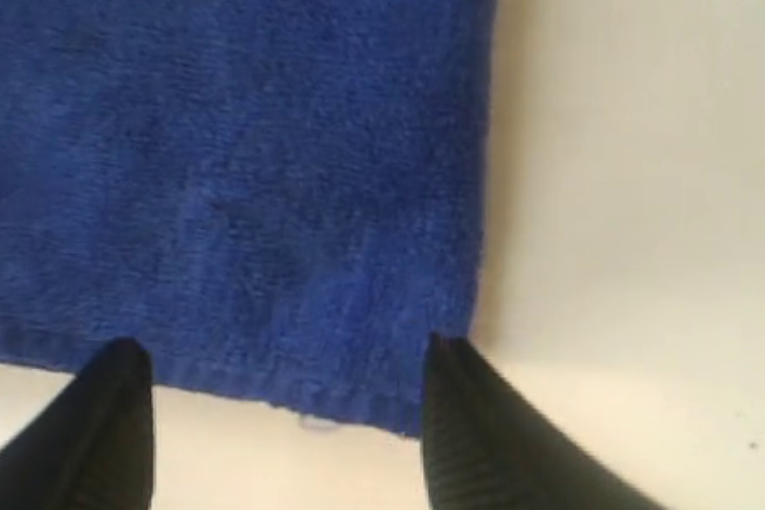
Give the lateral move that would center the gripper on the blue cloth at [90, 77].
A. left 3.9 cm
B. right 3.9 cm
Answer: A
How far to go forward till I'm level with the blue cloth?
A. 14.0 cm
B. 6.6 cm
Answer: B
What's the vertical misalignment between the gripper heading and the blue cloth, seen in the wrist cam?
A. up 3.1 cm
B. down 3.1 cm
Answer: A
